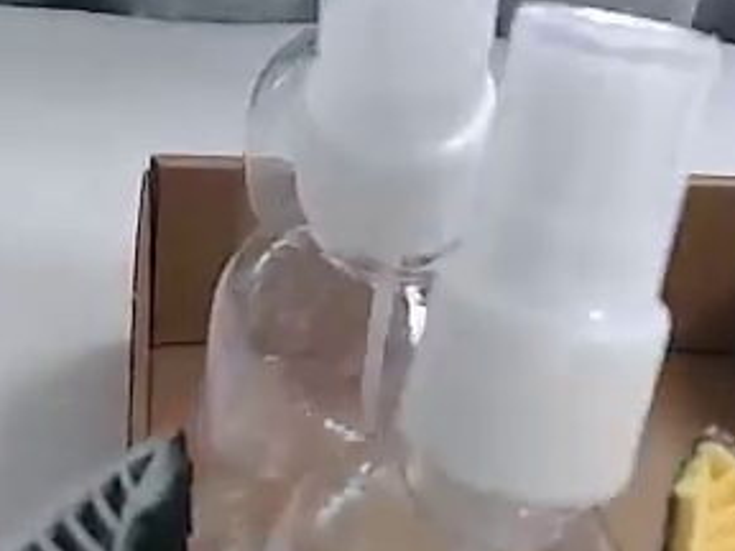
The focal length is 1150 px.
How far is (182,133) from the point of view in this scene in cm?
36.4

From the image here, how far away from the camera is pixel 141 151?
35.1 cm

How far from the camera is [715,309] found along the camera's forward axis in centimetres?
31.0

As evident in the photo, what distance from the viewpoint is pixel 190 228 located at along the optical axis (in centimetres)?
27.6

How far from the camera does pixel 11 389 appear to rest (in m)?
0.27

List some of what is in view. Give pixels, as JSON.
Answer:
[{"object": "held bottle", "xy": [542, 404]}]

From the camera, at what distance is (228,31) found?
0.41m
